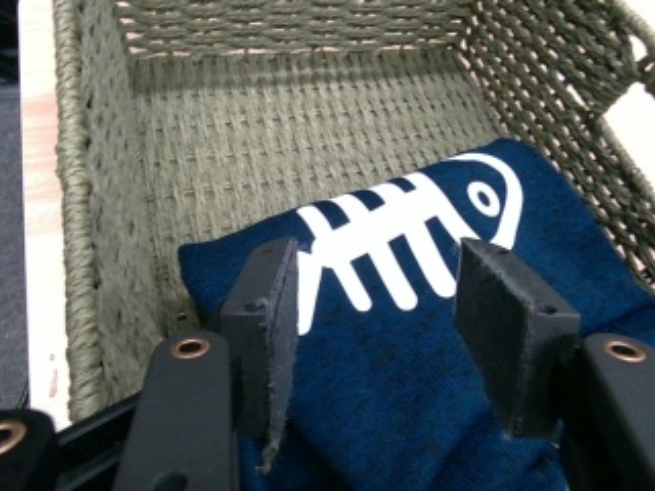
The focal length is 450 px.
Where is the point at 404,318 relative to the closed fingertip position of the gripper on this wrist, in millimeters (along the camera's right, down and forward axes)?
(20, 24, 78)

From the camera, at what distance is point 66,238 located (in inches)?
4.52

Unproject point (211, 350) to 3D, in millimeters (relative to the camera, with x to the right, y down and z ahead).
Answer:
(-18, 16, 69)

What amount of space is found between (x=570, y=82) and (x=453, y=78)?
0.346 feet

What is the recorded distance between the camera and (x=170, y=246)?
24.3cm

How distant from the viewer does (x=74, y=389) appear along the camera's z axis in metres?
0.098

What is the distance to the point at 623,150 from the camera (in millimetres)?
236

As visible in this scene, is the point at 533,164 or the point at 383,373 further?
the point at 533,164

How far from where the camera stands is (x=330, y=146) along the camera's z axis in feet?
0.968

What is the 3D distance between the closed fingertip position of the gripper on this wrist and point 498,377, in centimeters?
4.0

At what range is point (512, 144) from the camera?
258 millimetres

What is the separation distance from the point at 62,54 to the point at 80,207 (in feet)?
0.198

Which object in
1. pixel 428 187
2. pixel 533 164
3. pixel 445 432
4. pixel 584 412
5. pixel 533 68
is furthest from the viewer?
pixel 533 68

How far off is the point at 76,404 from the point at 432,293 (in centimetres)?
14.4

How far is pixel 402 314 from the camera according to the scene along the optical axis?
0.192m

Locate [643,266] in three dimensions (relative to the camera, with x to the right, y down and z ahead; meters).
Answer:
(0.171, 0.012, 0.233)

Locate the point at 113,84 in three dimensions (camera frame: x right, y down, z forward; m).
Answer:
(-0.102, -0.077, 0.215)

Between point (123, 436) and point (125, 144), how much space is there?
0.588ft

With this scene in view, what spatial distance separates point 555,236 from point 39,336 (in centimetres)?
26.6

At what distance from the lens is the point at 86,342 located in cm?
10.3

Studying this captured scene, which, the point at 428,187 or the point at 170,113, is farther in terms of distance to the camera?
the point at 170,113

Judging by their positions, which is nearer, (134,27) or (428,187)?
(428,187)

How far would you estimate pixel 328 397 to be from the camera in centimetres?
16.9

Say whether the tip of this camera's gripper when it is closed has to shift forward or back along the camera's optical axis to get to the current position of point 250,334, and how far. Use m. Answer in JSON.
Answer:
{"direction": "back", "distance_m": 0.039}

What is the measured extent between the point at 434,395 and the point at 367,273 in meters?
0.058

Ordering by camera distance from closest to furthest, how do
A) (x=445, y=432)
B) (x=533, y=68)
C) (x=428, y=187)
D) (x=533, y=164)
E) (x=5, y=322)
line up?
(x=445, y=432), (x=428, y=187), (x=533, y=164), (x=533, y=68), (x=5, y=322)

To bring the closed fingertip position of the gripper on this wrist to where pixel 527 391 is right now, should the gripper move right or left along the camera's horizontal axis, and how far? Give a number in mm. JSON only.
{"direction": "right", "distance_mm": 21}
